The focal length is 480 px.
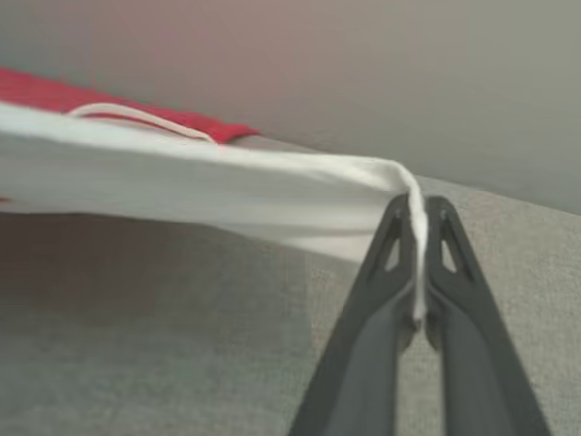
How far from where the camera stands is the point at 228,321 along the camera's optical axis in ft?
0.67

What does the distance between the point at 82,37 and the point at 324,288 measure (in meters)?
0.33

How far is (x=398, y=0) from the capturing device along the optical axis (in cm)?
32.7

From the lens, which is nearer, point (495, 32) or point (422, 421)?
point (422, 421)

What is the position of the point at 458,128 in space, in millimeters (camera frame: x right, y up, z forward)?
(146, 78, 403)

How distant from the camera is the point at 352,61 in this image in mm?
379

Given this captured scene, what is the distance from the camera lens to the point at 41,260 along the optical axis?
0.705 ft

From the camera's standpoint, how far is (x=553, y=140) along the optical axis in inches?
14.88

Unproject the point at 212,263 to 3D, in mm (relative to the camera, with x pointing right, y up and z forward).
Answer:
(-32, -18, 220)

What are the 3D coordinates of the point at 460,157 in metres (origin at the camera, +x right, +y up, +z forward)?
(0.157, 0.056, 0.428)

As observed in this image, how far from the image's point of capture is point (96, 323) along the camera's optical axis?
0.20 meters

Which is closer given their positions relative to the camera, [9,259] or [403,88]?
[9,259]

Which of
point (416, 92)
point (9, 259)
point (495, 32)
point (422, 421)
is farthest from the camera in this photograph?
point (416, 92)

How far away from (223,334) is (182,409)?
0.03 m

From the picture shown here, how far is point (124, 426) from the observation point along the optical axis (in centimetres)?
17.9

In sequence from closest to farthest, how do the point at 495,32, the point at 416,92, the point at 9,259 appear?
the point at 9,259 < the point at 495,32 < the point at 416,92

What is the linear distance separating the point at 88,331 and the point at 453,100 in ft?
1.01

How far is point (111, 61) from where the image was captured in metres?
0.43

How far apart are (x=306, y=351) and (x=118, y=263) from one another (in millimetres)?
84

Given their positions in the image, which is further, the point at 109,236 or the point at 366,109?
the point at 366,109

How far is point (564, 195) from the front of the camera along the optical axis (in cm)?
42.2

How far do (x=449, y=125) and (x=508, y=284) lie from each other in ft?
0.70

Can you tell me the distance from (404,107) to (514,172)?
0.13 metres
